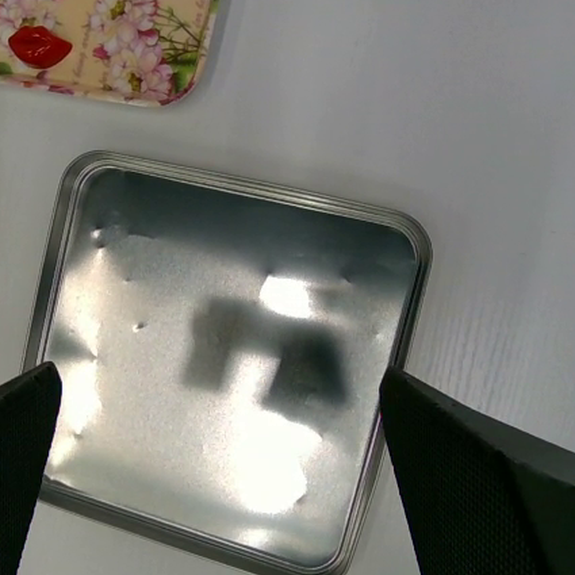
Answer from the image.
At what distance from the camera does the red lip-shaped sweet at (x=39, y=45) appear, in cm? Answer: roughly 26.8 cm
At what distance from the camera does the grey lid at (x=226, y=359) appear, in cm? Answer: roughly 26.7 cm
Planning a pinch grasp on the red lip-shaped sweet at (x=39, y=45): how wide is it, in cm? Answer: roughly 2.6 cm
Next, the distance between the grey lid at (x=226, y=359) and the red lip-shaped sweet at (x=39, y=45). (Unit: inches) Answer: roughly 7.3 in
